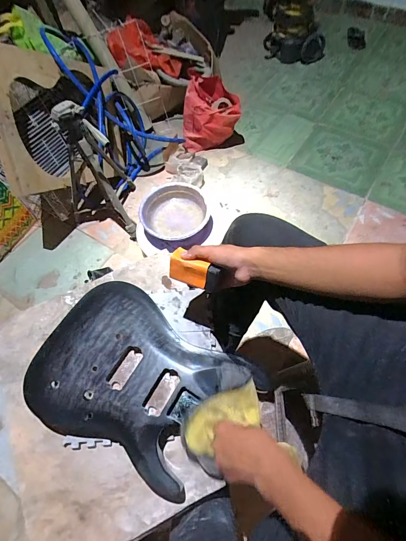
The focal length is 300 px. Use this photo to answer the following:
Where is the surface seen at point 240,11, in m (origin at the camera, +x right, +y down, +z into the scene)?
(0.251, -1.749, 2.028)

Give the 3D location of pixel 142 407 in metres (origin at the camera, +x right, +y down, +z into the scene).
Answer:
(-0.110, 0.248, 0.543)

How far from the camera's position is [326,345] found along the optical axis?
18.94 inches

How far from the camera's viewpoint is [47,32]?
1.181 m

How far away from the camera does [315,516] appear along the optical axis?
0.317 metres

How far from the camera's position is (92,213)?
1327 millimetres

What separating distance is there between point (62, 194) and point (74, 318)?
781 mm

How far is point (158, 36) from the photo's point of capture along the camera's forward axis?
4.928ft

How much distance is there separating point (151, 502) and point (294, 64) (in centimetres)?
210.2

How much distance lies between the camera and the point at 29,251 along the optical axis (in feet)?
4.192

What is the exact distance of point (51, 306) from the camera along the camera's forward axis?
27.93 inches

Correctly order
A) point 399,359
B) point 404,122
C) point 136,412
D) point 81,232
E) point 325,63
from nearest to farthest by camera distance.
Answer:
1. point 399,359
2. point 136,412
3. point 81,232
4. point 404,122
5. point 325,63

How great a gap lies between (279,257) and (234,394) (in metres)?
0.254

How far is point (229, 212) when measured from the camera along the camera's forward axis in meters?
1.310

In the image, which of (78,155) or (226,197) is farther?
(226,197)

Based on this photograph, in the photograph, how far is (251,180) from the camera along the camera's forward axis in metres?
1.396

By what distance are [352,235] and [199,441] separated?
1051mm

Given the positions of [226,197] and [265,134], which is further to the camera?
[265,134]

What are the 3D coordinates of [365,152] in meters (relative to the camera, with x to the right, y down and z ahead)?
(0.777, -0.566, 1.438)

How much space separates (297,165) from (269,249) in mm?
1124

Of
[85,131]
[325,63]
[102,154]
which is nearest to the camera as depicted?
[85,131]

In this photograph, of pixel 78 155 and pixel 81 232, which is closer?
pixel 78 155

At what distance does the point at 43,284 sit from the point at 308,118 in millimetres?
1513
